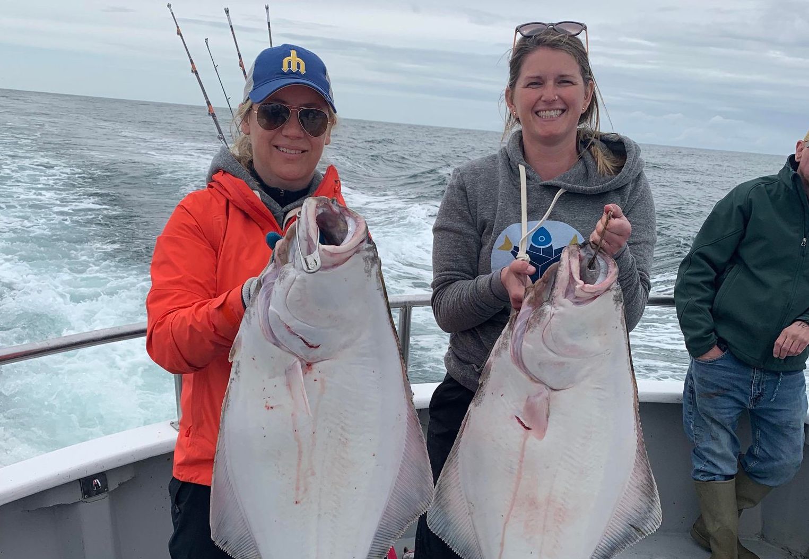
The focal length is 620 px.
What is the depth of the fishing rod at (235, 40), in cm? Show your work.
Endpoints: (225, 7), (245, 79)
Physical size ~ 32.3 cm
Size in the image = sqrt((245 - 225)**2 + (79 - 7)**2) = 75 px
Distance = focal length * physical size / size in the image = 620 * 32.3 / 75 = 267.0 cm
